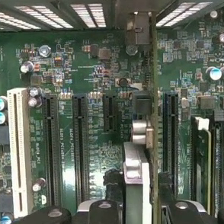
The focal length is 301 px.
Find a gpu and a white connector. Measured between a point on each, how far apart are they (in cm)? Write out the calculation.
Gpu: at (136, 179), depth ≈ 12.8 cm
White connector: at (19, 142), depth ≈ 19.7 cm
Offset across the image ≈ 7.3 cm
Depth offset = 19.7 - 12.8 = 6.9 cm
Total distance = √(offset across the image² + depth offset²) = √(7.3² + 6.9²) = 10.0 cm
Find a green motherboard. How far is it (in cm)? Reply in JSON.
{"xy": [99, 62], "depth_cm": 20.4}
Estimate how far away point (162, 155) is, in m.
0.207
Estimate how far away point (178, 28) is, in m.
0.203
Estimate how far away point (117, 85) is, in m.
0.205
